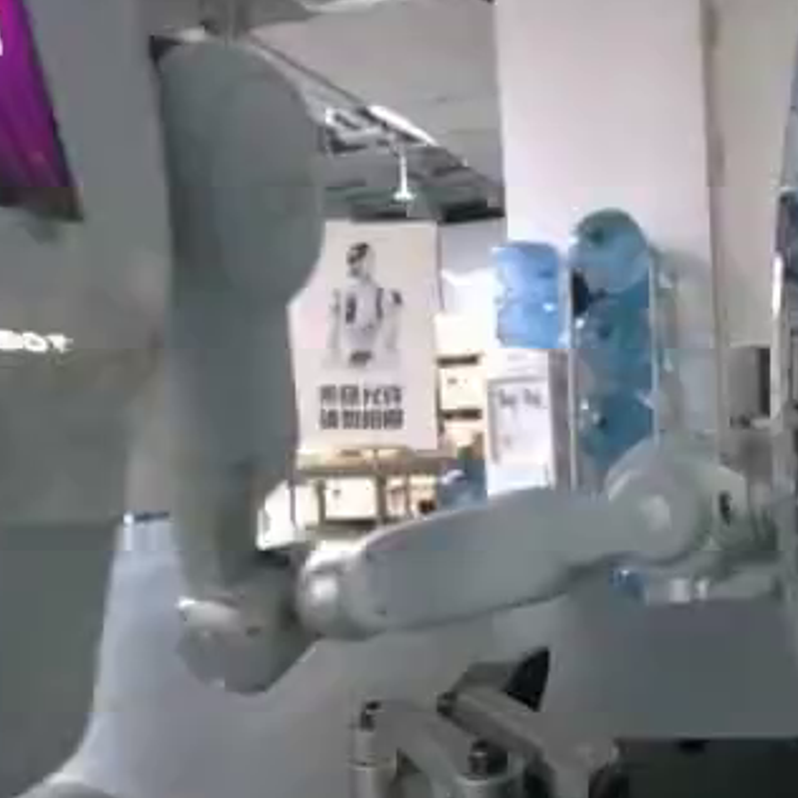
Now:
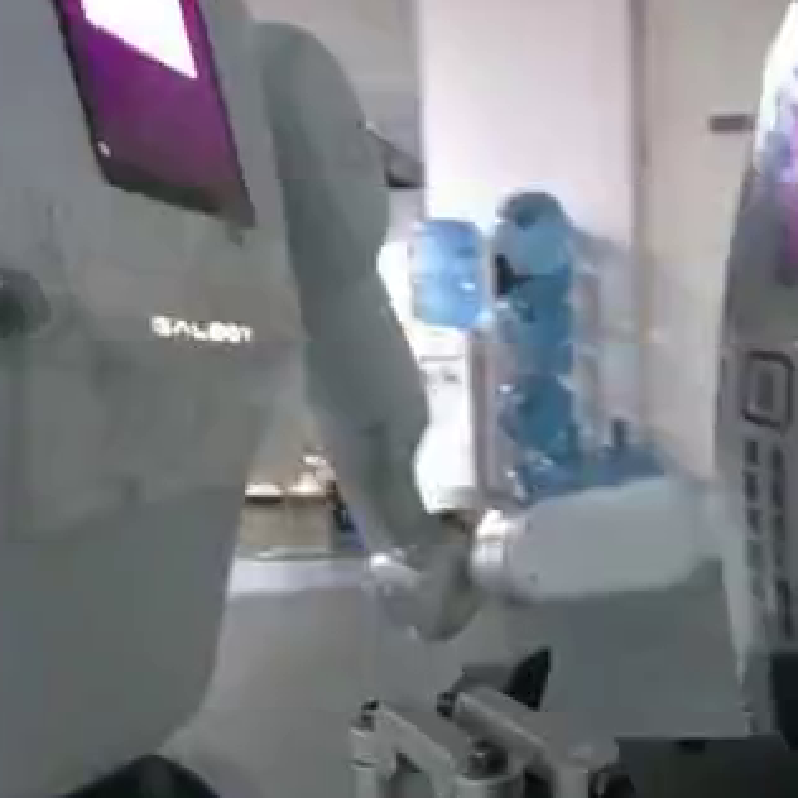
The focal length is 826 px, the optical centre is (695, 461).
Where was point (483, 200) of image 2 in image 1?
[560, 223]
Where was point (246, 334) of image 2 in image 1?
[57, 343]
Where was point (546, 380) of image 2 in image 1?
[625, 397]
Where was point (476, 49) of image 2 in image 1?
[550, 73]
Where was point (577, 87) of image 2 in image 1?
[649, 103]
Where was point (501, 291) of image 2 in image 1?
[578, 310]
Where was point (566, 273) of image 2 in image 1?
[643, 290]
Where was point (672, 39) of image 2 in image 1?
[744, 48]
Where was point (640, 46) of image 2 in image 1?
[711, 58]
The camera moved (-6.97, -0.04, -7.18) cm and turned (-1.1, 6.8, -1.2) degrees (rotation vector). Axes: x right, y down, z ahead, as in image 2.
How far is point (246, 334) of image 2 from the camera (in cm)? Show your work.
In image 1: (57, 343)
Lens distortion: too large to triangulate
Depth by eye ≈ 32.3 cm
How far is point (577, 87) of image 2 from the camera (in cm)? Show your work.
In image 1: (649, 103)
Lens distortion: small
Corrected for the turn = (649, 103) rotated by (1.1, -6.8, 1.2) degrees = (557, 77)
Disparity in x = 557 − 577 = -20 px
Pixels from centre = 557 − 695 = -138 px
Depth = (focal length × move right − pixels from centre × move ahead) ÷ disparity = (826 × (-6.97) − (-138) × (-7.18)) ÷ (-20) = (-5757.22 − 990.84) ÷ (-20) = -6748.06 ÷ (-20) = 337.4 cm
